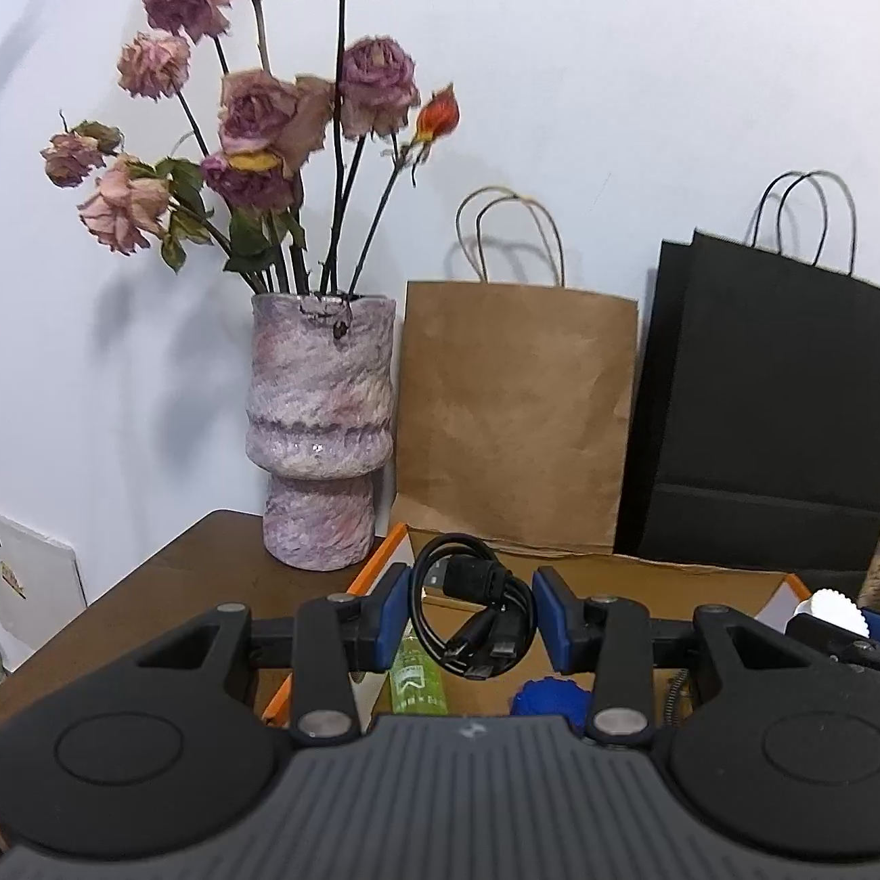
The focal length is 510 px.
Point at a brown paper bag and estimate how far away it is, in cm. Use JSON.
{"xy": [516, 377], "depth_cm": 42.2}
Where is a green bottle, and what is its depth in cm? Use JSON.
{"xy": [415, 673], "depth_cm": 28.0}
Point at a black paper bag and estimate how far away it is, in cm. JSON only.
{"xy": [780, 374], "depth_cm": 35.0}
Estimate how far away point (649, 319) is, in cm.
45.0
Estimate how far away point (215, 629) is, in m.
0.08
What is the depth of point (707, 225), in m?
0.42
